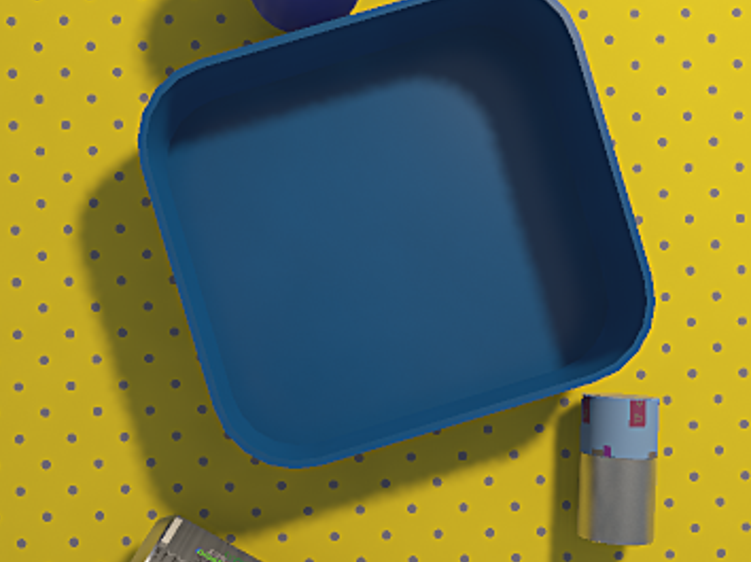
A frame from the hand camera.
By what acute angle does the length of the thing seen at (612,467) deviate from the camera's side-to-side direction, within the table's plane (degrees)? 88
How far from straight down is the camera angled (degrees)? 5
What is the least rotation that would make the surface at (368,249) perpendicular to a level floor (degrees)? 90
